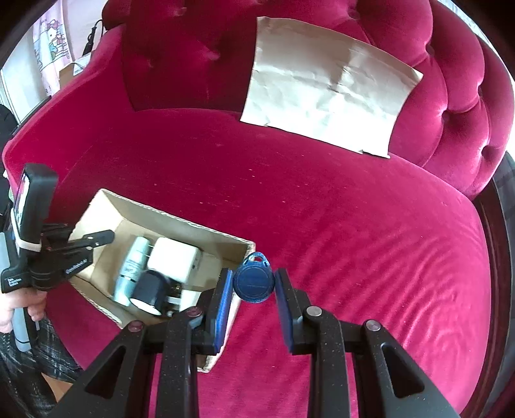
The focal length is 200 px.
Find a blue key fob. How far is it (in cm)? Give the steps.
Position in the image: (253, 282)
Endpoints: (240, 297), (269, 263)
Span in the image = sqrt((269 - 240)**2 + (297 - 263)**2) = 45 px
Physical span ~ 2.7 cm
Depth = focal length * physical span / span in the image = 200 * 2.7 / 45 = 12.0 cm
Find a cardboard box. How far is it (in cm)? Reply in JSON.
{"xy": [109, 211], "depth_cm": 21.6}
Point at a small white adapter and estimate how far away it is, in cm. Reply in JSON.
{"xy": [174, 258], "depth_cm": 19.4}
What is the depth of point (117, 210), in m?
0.223
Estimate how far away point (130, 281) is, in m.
0.185
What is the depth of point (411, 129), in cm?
28.1
